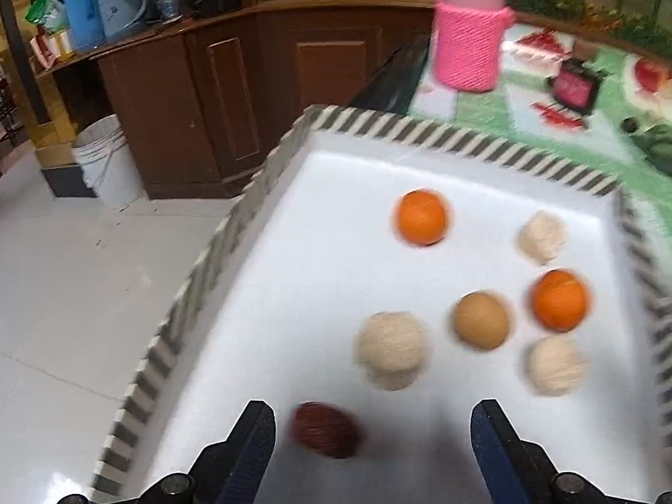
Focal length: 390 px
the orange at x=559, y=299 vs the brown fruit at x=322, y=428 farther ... The orange
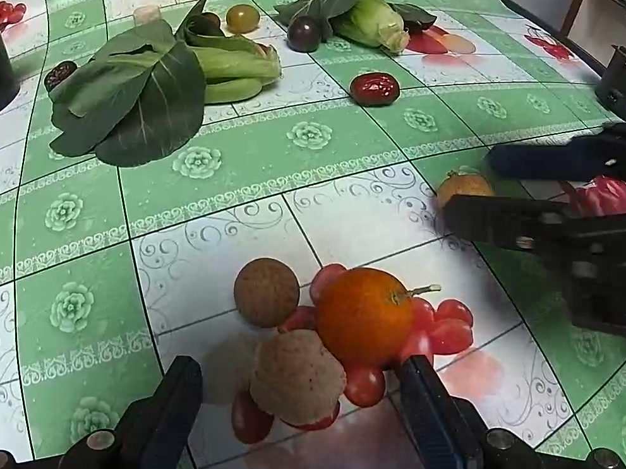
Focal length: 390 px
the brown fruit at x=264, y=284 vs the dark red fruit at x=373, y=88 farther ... The dark red fruit
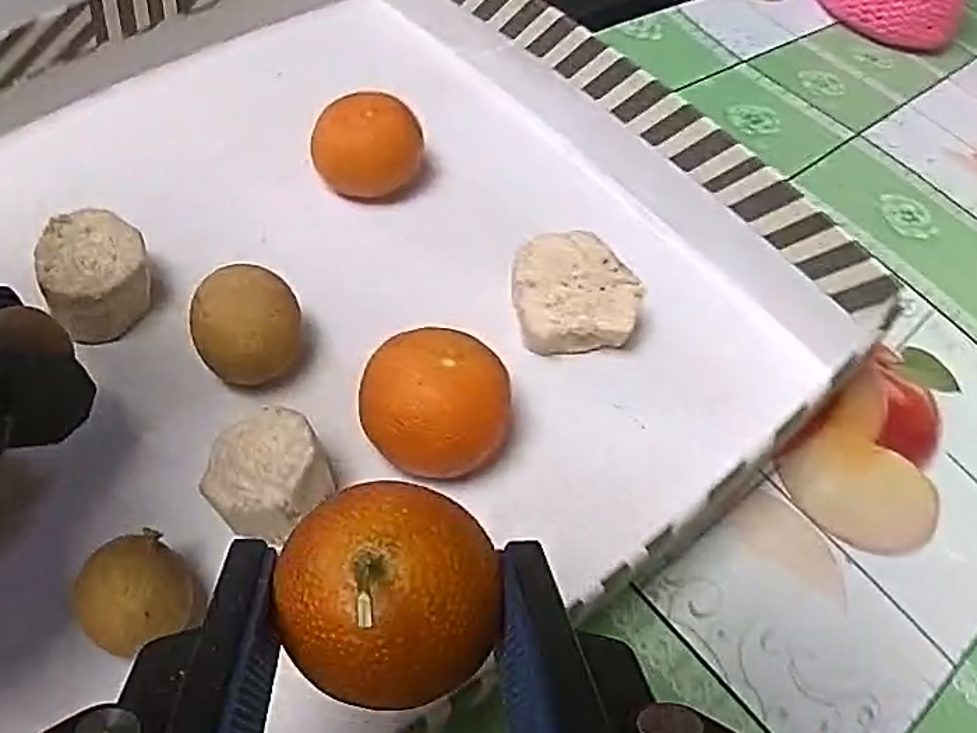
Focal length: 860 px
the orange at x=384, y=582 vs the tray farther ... The tray
